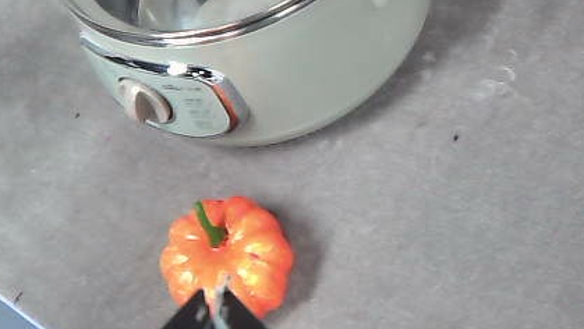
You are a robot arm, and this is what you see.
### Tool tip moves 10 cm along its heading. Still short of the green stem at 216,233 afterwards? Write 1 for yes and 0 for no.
1

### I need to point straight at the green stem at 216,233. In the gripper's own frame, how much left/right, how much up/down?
0.3 cm right, then 9.3 cm down.

